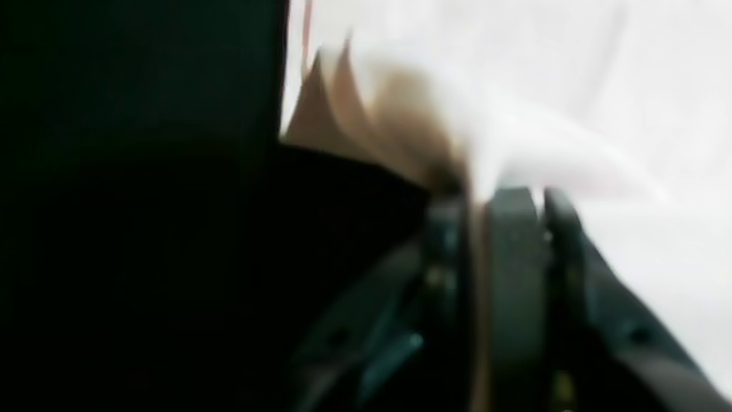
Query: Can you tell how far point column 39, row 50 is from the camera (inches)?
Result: 8.8 in.
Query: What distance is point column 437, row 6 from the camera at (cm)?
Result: 21.8 cm.
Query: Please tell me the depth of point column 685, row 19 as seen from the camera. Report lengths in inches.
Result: 8.2 in.
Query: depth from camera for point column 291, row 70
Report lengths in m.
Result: 0.216 m.
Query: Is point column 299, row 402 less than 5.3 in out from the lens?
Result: Yes.
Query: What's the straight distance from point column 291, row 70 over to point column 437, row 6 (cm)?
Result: 4.8 cm.
